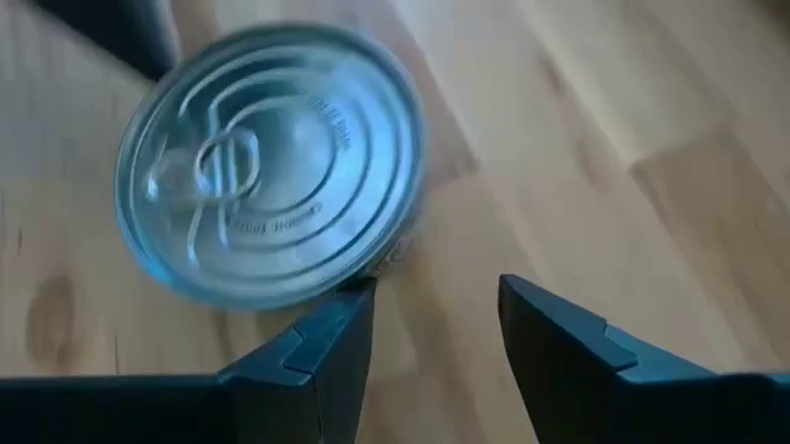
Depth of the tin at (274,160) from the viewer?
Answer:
I'd say 0.112 metres.
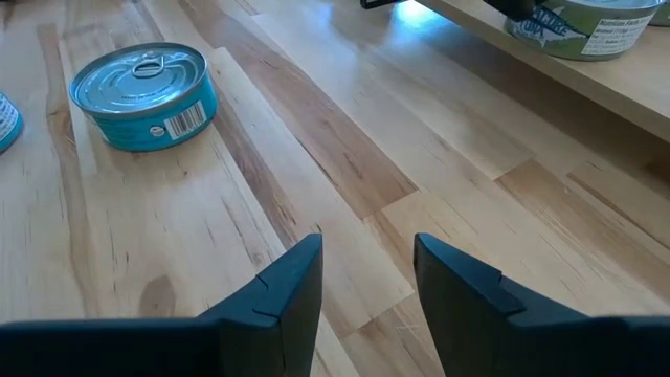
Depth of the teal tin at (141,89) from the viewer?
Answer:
I'd say 0.213 metres.
